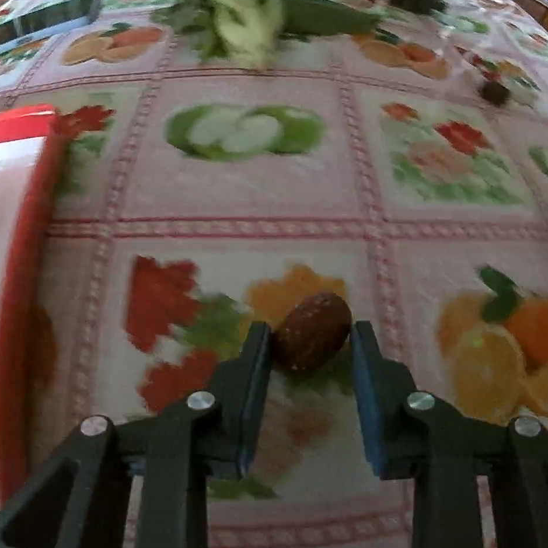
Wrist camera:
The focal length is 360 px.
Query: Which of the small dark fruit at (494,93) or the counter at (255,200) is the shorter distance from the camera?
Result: the counter
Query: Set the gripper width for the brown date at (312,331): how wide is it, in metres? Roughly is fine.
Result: approximately 0.03 m
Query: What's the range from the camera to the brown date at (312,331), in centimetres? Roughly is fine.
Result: approximately 11 cm
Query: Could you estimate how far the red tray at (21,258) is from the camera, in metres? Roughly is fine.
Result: approximately 0.10 m
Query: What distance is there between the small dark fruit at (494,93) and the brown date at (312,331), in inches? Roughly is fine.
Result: approximately 10 in
